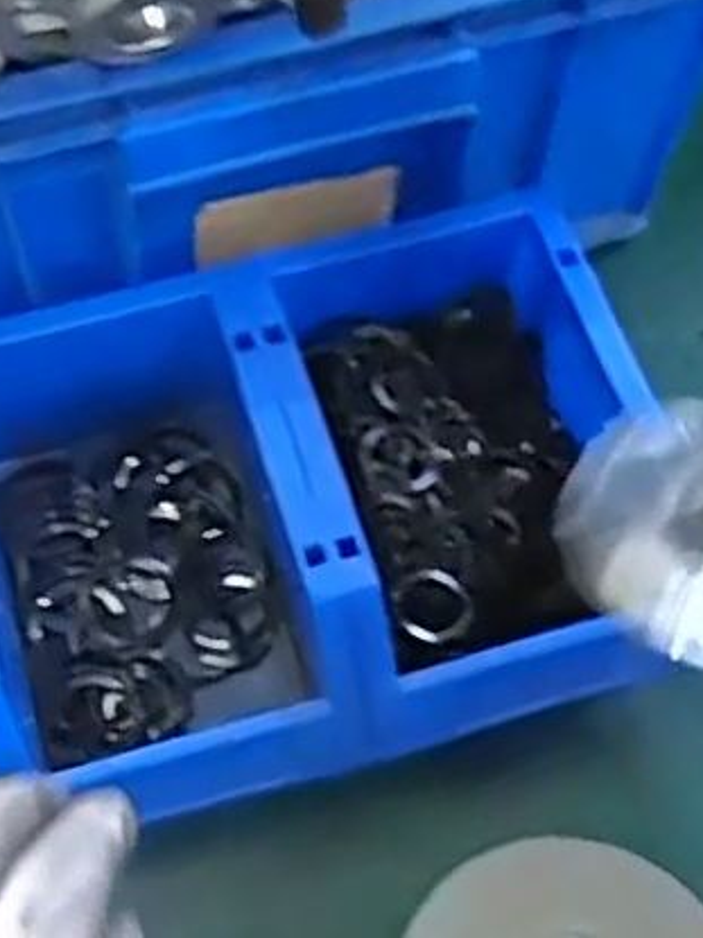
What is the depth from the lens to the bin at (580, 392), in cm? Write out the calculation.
Opposite edges: (390, 226), (537, 711)
Physical size across the view ≈ 15.9 cm
Size in the image = √((537 - 390)² + (711 - 226)²) = 507 px
Focal length ≈ 1330 px
Depth = focal length × physical size / size in the image = 1330 × 15.9 / 507 = 41.7 cm
